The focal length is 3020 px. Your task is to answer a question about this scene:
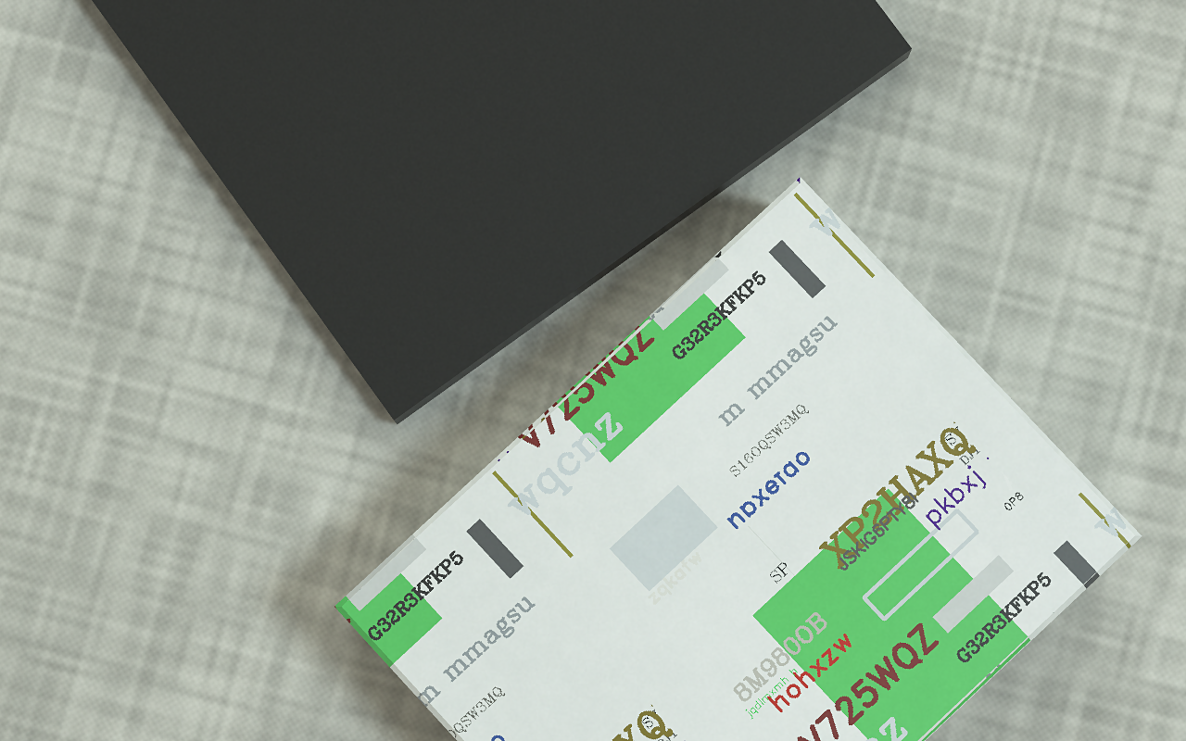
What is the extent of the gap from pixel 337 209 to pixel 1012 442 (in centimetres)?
11.0

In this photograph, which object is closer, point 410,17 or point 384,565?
point 384,565

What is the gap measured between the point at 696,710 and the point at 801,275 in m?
0.065

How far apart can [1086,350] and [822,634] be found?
7.0cm

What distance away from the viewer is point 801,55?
46.9cm

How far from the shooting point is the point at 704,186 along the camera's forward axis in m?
0.467

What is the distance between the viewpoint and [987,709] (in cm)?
46.4

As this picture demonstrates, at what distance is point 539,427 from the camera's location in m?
0.439

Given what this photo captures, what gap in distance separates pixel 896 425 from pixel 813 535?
0.020 metres

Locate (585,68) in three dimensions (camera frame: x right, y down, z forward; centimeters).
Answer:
(-0.1, -4.7, 47.0)

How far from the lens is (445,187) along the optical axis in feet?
1.534

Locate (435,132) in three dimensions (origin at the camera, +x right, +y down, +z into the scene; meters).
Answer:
(-0.025, -0.037, 0.469)

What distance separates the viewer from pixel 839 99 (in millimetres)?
468

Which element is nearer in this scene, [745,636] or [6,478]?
[745,636]

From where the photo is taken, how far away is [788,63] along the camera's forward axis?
469 mm

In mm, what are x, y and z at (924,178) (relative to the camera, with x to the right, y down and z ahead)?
(52, -30, 474)

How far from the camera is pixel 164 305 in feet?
1.553

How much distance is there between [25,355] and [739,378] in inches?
4.53

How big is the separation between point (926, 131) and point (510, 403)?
78 mm

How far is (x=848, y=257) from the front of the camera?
44.2 centimetres
